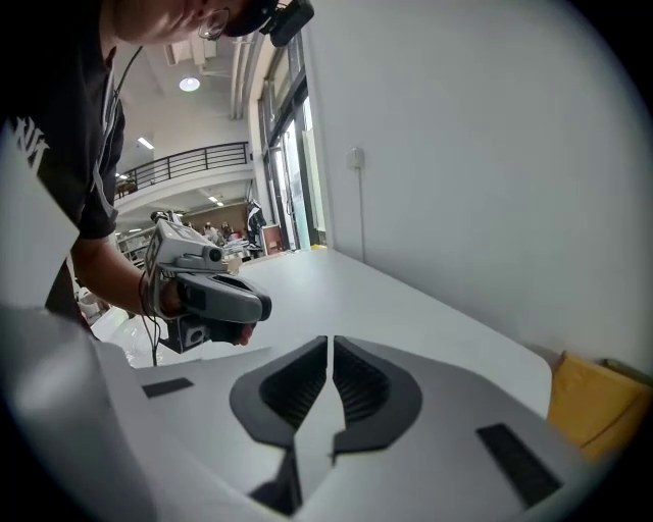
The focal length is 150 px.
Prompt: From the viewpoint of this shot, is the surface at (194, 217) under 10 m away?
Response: Yes

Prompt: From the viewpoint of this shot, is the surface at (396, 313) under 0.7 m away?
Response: Yes

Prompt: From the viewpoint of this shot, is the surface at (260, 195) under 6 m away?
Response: Yes

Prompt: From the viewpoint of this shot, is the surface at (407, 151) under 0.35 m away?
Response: No

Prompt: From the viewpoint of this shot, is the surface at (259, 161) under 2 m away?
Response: No

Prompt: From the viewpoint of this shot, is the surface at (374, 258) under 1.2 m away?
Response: Yes

